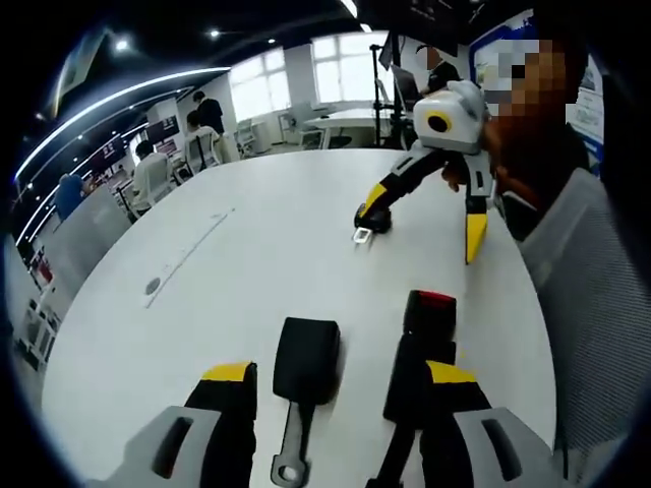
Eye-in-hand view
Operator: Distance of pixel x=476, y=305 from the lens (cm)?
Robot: Approximately 20.3 centimetres.
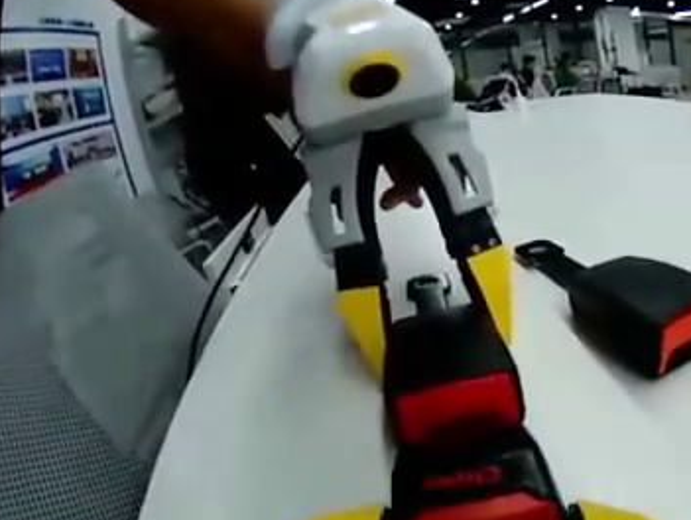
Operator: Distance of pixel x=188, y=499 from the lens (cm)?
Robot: Approximately 16.6 centimetres.
